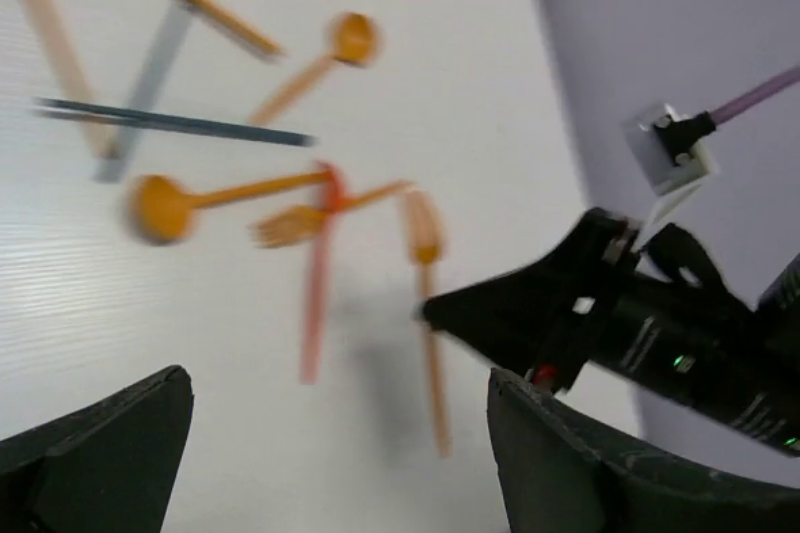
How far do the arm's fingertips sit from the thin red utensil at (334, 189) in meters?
~0.31 m
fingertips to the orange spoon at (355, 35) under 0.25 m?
No
